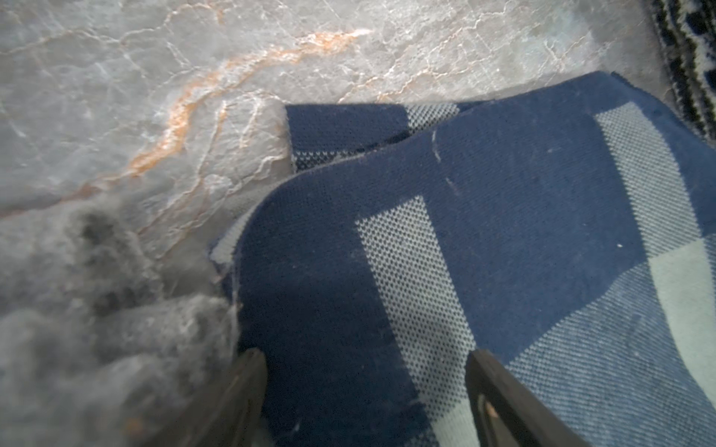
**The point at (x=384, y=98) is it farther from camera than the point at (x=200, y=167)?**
Yes.

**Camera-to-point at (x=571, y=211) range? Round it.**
The estimated depth of the point at (x=571, y=211) from the camera is 5 inches.

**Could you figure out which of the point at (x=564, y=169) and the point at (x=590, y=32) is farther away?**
Between the point at (x=564, y=169) and the point at (x=590, y=32), the more distant from the lens is the point at (x=590, y=32).

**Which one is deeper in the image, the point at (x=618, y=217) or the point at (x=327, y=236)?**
As for the point at (x=327, y=236) and the point at (x=618, y=217), the farther away is the point at (x=618, y=217).

